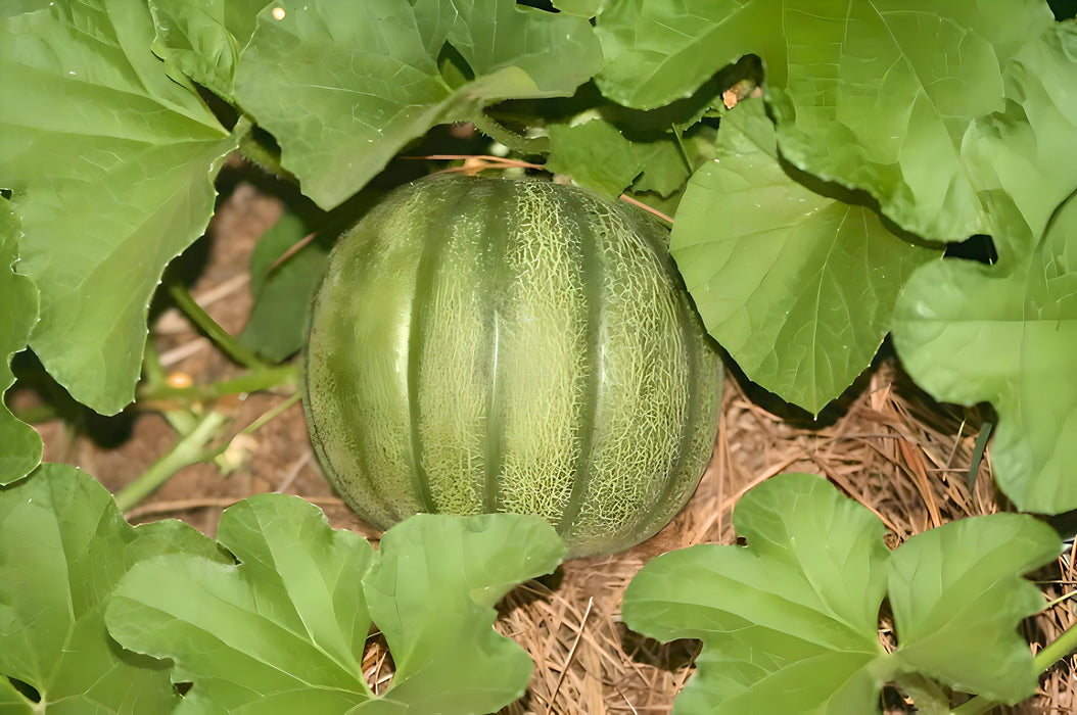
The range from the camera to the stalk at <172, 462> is 69.4 cm.
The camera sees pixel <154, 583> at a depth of 57.2 cm.
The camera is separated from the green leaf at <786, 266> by 57.9 cm.
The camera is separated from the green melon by 55.6 cm.
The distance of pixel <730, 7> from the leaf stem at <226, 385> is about 28.5 cm.
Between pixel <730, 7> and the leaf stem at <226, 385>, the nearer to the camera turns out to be pixel <730, 7>.
